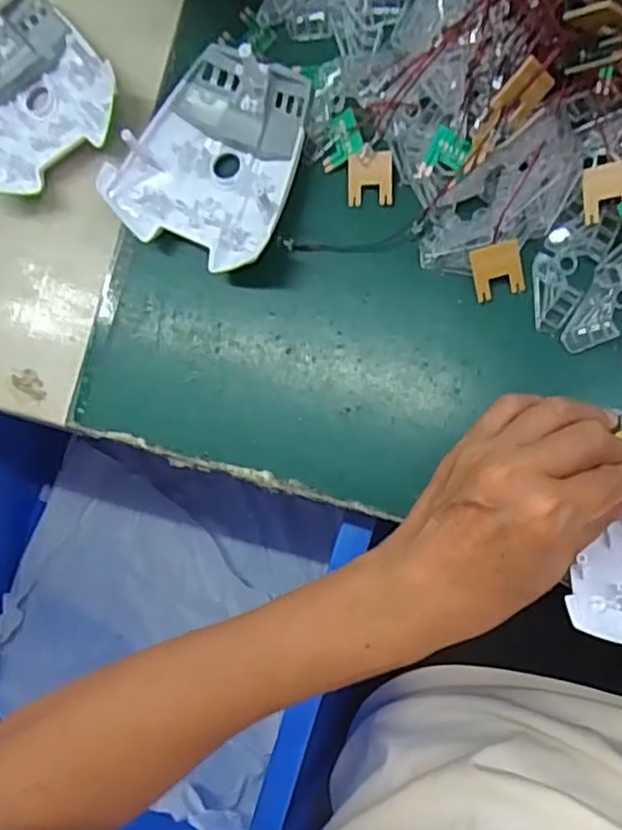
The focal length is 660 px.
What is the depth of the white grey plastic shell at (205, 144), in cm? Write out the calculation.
Endpoints: (247, 46), (148, 242)
Real size: about 11.8 cm
Size in the image = sqrt((247 - 148)^2 + (242 - 46)^2) = 220 px
Depth = focal length * real size / size in the image = 660 * 11.8 / 220 = 35.4 cm
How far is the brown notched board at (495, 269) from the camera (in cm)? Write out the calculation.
Endpoints: (476, 248), (487, 302)
Real size: about 2.8 cm
Size in the image = sqrt((487 - 476)^2 + (302 - 248)^2) = 55 px
Depth = focal length * real size / size in the image = 660 * 2.8 / 55 = 33.6 cm
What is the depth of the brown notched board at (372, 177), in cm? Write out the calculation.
Endpoints: (382, 150), (382, 206)
Real size: about 3.0 cm
Size in the image = 206 - 150 = 56 px
Depth = focal length * real size / size in the image = 660 * 3.0 / 56 = 35.4 cm
